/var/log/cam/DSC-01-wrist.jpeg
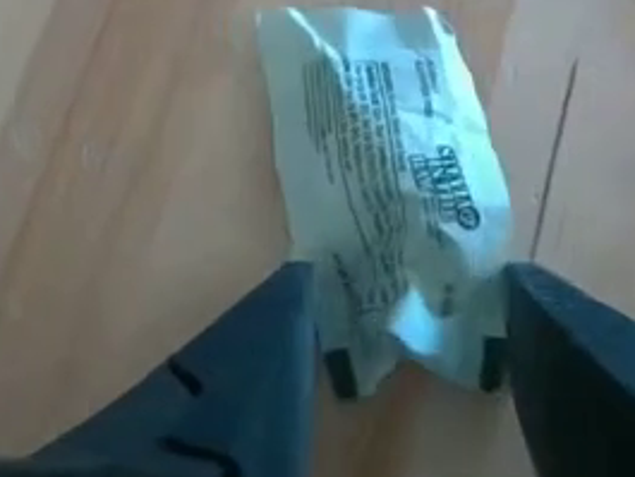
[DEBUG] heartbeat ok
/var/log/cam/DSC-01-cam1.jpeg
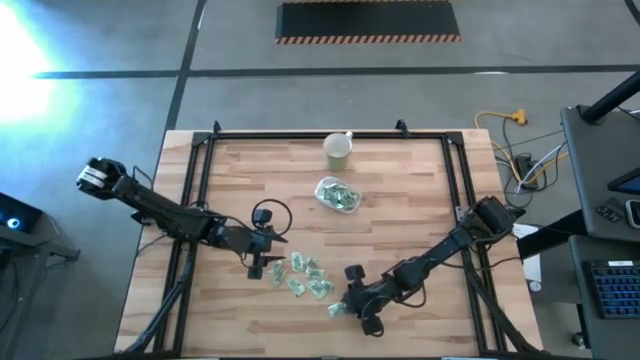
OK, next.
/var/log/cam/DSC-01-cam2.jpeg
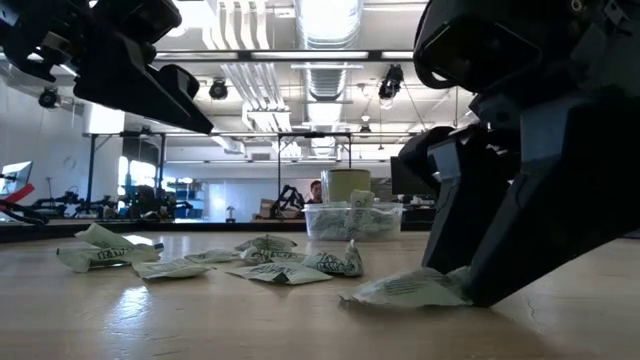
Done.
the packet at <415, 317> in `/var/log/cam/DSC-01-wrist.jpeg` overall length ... 5.4 centimeters
